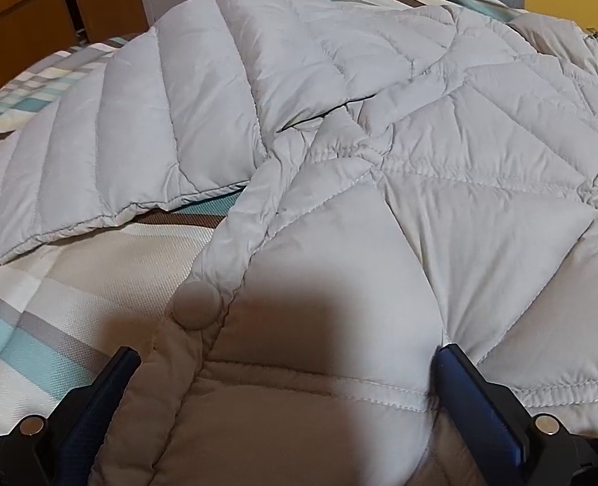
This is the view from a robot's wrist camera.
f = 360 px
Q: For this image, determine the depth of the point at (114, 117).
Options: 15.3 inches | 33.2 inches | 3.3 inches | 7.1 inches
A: 7.1 inches
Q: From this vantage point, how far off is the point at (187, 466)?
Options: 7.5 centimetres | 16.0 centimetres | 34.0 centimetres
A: 7.5 centimetres
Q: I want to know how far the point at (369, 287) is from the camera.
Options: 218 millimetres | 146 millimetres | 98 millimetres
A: 98 millimetres
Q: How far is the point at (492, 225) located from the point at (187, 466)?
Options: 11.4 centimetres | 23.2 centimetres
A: 11.4 centimetres
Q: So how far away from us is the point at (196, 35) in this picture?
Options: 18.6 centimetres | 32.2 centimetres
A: 18.6 centimetres
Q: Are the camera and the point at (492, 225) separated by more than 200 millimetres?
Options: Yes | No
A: No
